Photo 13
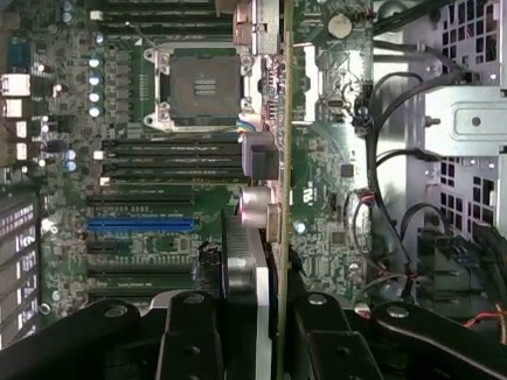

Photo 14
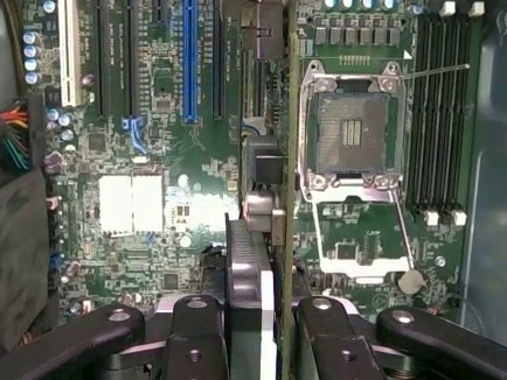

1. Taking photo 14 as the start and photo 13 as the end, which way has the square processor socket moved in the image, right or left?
left
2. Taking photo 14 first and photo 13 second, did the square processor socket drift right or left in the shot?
left
